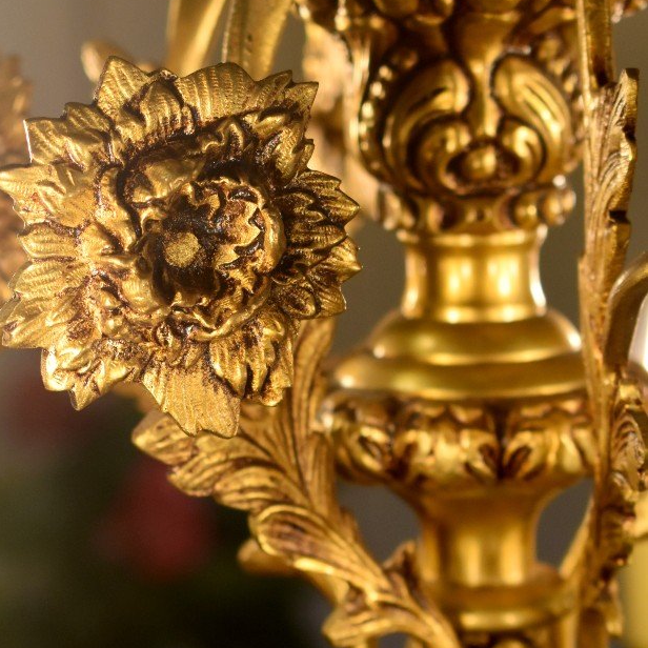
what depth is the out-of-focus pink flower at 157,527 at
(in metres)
1.29 metres
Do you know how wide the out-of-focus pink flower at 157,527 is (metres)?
0.05 metres
